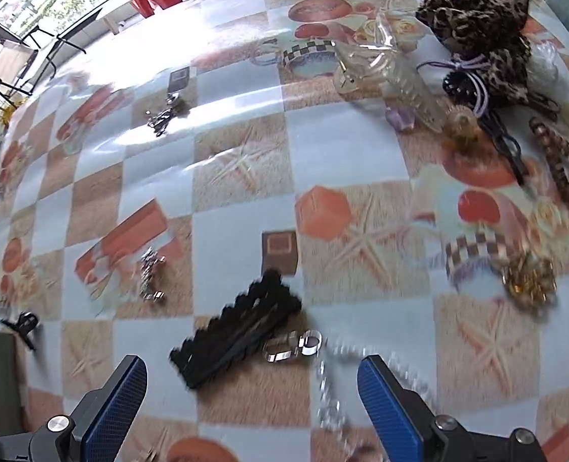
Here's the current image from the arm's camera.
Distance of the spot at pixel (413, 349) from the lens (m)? 0.136 meters
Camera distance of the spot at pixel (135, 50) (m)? 0.266 meters
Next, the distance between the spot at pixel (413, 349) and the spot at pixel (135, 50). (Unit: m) 0.361 meters
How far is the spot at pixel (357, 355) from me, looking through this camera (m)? 0.142 meters
